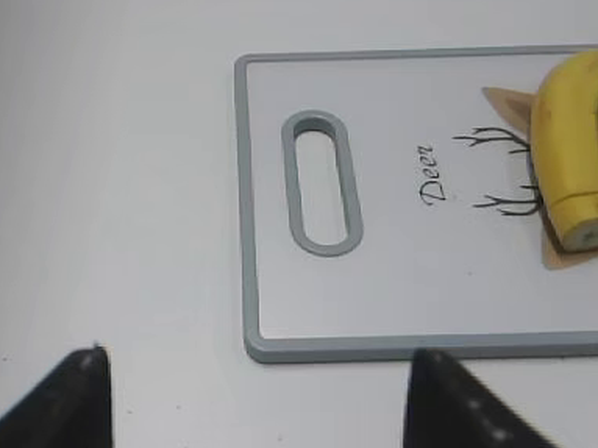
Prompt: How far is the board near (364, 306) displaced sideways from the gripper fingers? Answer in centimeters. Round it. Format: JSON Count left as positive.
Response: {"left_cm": -6}

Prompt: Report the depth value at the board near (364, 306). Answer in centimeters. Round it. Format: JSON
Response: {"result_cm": 40}

